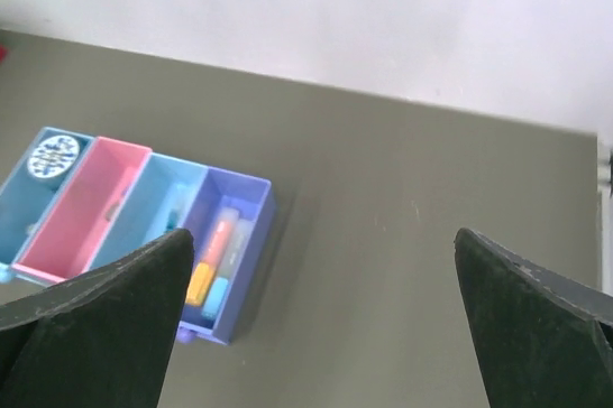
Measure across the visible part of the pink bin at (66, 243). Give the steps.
Real size ≈ 17.1 cm
Edges: (42, 280), (130, 143)
Size in the image = sqrt((130 - 42)^2 + (280 - 143)^2) = 163 px
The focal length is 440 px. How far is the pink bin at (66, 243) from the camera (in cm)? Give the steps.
Distance from the camera = focal length * real size / size in the image = 440 * 17.1 / 163 = 46.2 cm
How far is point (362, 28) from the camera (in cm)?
52.3
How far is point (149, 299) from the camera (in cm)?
11.3
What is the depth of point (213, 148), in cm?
58.9
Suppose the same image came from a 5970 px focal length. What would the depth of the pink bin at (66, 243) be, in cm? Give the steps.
Distance from the camera = focal length * real size / size in the image = 5970 * 17.1 / 163 = 626.3 cm
